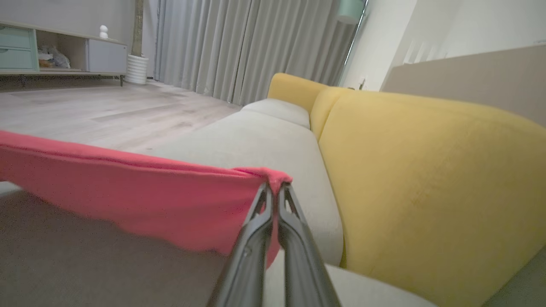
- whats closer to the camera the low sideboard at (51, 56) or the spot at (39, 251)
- the spot at (39, 251)
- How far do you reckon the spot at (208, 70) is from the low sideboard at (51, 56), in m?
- Roughly 1.923 metres.
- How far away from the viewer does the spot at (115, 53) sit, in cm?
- It's roughly 227.2 centimetres from the lens.
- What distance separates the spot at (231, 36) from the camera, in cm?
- The depth is 313.7 centimetres.
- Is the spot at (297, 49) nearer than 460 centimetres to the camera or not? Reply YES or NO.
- YES
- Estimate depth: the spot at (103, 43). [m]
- It's roughly 2.087 metres from the lens.
